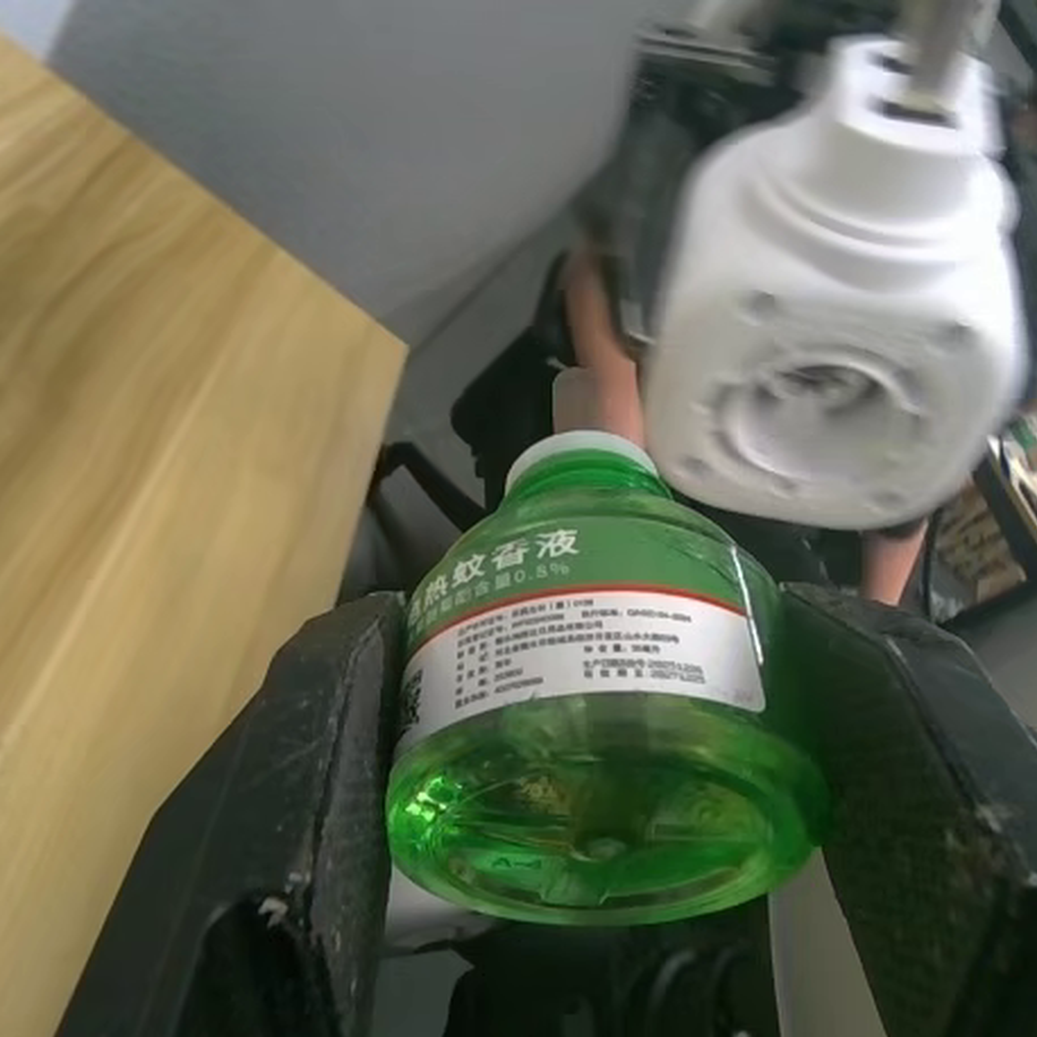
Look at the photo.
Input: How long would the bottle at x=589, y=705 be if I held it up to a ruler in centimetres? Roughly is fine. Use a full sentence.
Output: The true length of the bottle at x=589, y=705, not its pixel size, is 5 cm.
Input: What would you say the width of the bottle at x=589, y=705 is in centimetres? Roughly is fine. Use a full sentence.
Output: The real width of the bottle at x=589, y=705 is roughly 4 cm.
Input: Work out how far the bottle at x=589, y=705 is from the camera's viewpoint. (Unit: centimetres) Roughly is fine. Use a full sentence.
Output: From the lens, the bottle at x=589, y=705 is about 7 cm away.
